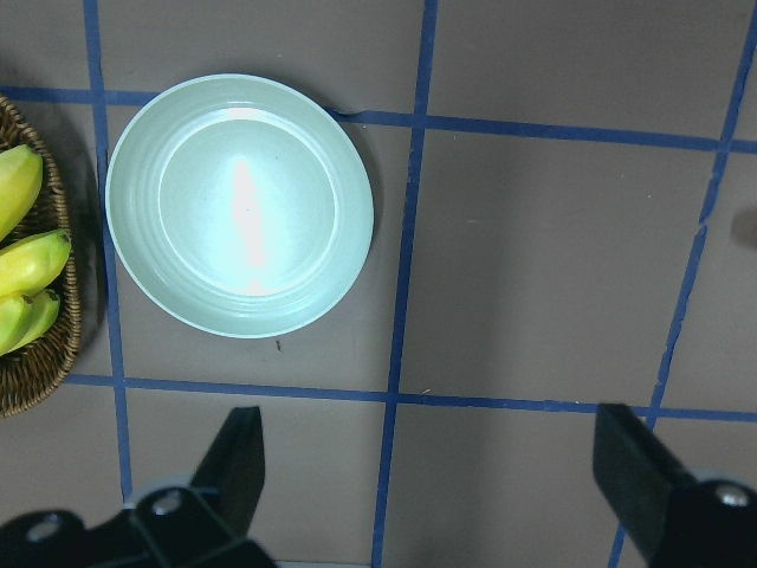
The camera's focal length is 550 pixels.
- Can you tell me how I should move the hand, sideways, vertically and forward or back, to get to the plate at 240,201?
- Left by 13.1 cm; up by 4.4 cm; forward by 27.9 cm
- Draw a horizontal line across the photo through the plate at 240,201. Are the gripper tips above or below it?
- Below
